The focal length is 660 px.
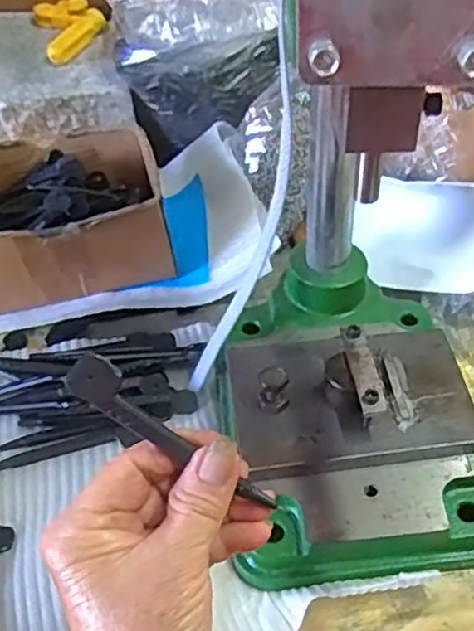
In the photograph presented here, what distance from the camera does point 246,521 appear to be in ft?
0.92

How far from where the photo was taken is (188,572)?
237 mm

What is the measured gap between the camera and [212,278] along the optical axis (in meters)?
0.54

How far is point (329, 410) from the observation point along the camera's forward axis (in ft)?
1.31

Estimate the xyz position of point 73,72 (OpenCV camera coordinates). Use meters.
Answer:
(-0.128, -0.192, 0.636)

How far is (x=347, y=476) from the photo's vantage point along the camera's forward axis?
0.38 meters

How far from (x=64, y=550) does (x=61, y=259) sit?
0.986 feet

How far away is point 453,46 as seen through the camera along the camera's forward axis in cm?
25.7

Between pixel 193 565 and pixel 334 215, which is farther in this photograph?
pixel 334 215

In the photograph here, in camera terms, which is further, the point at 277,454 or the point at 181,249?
the point at 181,249

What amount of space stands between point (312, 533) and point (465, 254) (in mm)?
268

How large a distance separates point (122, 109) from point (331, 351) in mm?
312

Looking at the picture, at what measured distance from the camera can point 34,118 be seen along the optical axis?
0.62 m

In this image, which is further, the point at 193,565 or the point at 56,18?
the point at 56,18

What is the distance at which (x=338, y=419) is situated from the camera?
0.40 meters

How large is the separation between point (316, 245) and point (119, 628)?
0.31 metres

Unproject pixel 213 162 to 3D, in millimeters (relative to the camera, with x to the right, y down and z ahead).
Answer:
(-13, -120, 599)

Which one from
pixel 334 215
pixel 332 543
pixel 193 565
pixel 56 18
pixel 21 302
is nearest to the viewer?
pixel 193 565

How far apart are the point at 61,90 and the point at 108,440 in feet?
1.03

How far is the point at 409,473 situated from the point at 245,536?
0.14 meters

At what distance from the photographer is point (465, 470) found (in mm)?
377

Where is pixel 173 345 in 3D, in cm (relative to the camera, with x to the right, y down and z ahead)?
(-4.3, 2.6, 50.5)

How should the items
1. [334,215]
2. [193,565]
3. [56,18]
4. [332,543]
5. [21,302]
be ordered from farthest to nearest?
1. [56,18]
2. [21,302]
3. [334,215]
4. [332,543]
5. [193,565]
